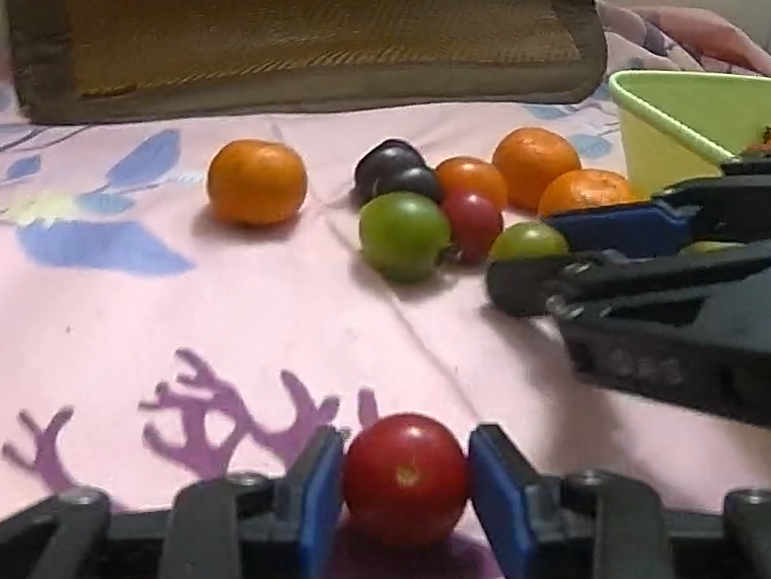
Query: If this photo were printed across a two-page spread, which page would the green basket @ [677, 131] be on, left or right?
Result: Right
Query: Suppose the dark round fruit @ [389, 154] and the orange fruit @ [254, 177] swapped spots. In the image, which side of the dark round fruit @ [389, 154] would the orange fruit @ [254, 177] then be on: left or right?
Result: Right
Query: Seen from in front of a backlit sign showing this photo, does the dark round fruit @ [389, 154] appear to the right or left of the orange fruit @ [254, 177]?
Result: Right
